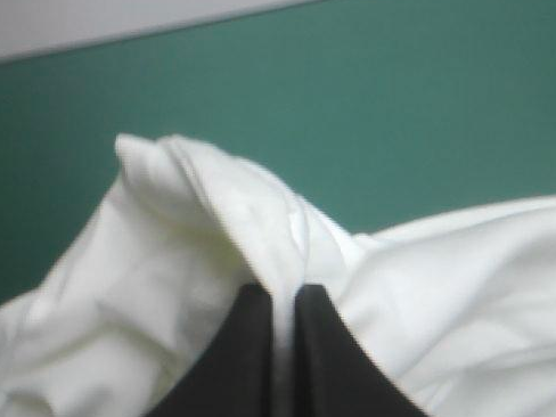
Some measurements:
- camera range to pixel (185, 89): 29 cm
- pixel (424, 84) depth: 31 cm
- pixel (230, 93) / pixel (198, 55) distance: 3 cm
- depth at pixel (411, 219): 28 cm
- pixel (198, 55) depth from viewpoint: 29 cm
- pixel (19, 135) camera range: 26 cm
